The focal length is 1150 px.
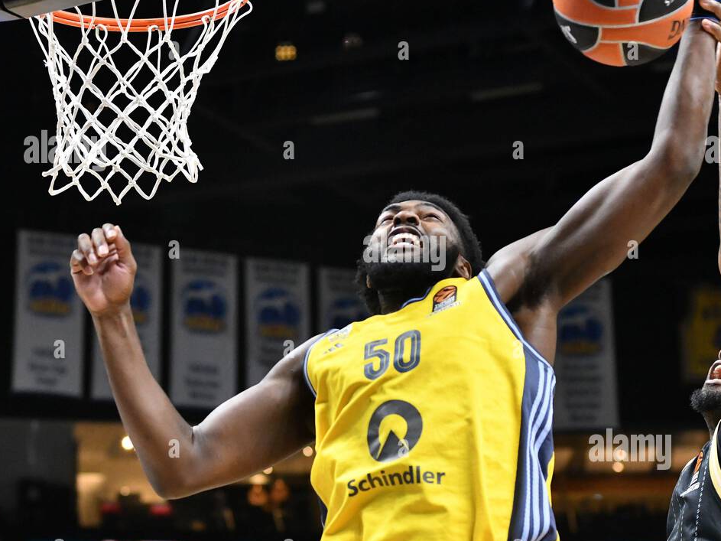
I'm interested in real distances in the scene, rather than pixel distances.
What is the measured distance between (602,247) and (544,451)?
0.48m

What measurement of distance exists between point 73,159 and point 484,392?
600 cm

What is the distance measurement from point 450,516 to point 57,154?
189 centimetres

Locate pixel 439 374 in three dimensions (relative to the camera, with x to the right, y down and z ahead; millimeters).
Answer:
(175, 231, 2543)

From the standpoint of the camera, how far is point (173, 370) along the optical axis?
10.8m

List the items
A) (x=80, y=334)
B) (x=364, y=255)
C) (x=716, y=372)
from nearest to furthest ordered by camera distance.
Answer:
(x=364, y=255), (x=716, y=372), (x=80, y=334)

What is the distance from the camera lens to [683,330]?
1132cm

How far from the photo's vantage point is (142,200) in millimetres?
11043

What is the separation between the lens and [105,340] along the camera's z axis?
9.11 feet

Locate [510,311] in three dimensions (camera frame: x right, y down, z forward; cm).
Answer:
(35, 10, 270)

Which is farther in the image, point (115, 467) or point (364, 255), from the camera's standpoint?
point (115, 467)

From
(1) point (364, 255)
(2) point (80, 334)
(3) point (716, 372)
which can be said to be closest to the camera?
(1) point (364, 255)

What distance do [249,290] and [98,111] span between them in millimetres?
7327

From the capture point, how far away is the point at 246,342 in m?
11.0

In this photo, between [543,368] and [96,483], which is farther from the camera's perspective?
[96,483]

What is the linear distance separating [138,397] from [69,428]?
8.42 metres

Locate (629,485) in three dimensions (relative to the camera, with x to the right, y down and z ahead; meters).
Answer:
(2.76, 2.20, 11.64)

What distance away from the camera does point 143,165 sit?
141 inches

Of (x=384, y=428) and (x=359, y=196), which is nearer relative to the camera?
(x=384, y=428)

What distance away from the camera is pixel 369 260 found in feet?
9.53

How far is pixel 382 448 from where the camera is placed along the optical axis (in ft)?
8.28

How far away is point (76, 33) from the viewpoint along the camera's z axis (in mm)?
4468

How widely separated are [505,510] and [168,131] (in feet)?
6.01
